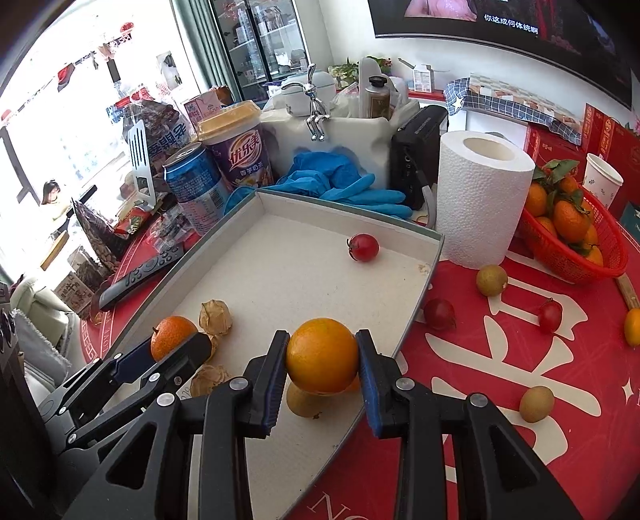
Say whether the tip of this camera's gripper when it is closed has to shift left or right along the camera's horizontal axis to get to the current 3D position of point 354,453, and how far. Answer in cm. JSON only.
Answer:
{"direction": "right", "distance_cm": 1.8}

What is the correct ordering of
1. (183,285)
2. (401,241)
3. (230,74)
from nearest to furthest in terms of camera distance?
(401,241) < (183,285) < (230,74)

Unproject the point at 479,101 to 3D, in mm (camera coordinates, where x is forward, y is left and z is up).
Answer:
(888, -846, 931)

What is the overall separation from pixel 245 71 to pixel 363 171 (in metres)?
2.462

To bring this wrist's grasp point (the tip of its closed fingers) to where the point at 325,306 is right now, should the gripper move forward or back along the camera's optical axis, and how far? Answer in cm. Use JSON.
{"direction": "forward", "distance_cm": 6.2}

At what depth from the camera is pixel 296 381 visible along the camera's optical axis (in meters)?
0.098

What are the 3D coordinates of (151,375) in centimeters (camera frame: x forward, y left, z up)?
(9.6, 8.8, -5.2)

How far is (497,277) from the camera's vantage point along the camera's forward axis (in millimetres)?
153

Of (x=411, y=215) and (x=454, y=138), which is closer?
(x=454, y=138)

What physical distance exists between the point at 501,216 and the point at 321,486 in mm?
220

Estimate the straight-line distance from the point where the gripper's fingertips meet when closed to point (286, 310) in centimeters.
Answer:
7.4

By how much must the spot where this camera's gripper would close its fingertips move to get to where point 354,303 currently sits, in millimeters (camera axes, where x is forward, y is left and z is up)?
(59, -23, 14)

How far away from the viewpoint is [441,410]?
0.067m

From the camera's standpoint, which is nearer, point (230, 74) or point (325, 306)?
point (325, 306)

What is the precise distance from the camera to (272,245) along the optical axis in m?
0.249

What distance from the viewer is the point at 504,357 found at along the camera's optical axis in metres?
0.136

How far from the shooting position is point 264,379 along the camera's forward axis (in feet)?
0.262

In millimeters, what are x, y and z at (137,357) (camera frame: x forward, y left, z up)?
(123, 123, -56)

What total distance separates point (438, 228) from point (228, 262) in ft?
0.685

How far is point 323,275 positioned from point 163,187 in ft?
1.212

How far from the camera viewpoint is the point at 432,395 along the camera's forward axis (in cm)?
6.9

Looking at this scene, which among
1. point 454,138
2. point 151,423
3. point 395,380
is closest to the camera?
point 151,423

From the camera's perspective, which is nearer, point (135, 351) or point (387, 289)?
point (135, 351)

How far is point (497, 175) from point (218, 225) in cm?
25.1

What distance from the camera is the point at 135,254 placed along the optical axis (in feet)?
1.071

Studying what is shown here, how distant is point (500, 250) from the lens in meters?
0.170

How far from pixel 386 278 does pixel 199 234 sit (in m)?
0.238
